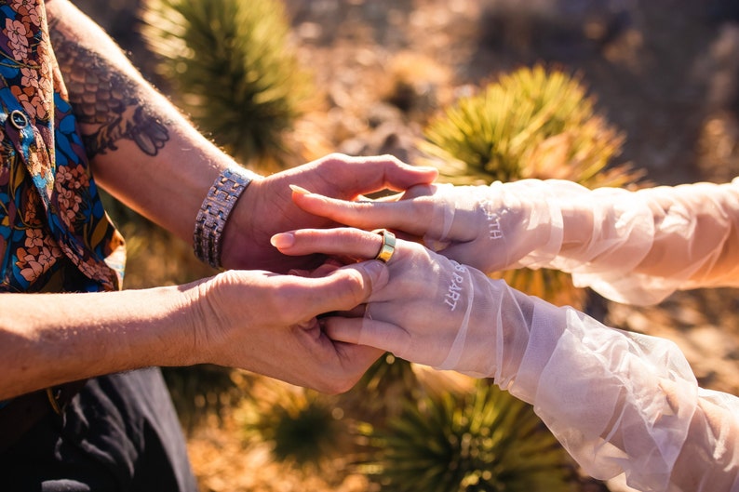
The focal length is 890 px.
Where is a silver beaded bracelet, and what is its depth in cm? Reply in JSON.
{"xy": [217, 214], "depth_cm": 57.0}
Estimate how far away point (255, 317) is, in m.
0.480
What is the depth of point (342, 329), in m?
0.517
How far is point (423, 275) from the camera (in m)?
0.525
